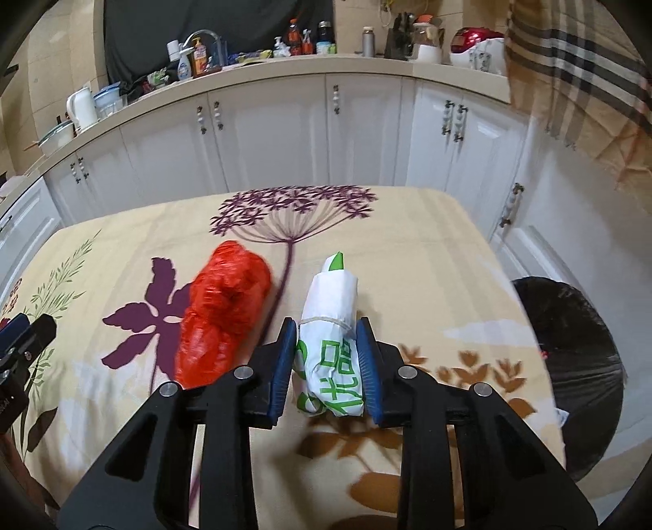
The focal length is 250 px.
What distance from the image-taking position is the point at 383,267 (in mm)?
184

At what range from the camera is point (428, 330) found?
0.144 meters

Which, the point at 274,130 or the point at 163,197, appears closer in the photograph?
the point at 274,130

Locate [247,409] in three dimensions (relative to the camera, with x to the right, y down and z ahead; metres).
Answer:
(-0.024, 0.044, 0.064)

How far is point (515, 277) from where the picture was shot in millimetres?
475

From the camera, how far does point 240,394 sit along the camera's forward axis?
0.222 ft

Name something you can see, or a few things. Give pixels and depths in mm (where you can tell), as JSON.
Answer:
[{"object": "plaid cloth", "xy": [579, 82]}, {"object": "crumpled red plastic bag", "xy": [224, 322], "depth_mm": 123}, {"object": "black bag", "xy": [571, 367]}]

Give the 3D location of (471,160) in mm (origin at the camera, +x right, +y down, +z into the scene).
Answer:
(402, -288, 578)

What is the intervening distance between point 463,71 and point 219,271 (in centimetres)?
73.5

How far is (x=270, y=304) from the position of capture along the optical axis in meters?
0.166

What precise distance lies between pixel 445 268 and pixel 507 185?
1.554ft

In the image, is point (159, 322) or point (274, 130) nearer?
point (159, 322)

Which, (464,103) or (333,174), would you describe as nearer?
(464,103)

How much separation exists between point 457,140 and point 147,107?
1.102 metres

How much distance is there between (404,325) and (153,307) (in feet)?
0.618

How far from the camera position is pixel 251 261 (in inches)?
5.63

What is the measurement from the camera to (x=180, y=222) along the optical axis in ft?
0.806

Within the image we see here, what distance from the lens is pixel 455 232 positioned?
208 mm
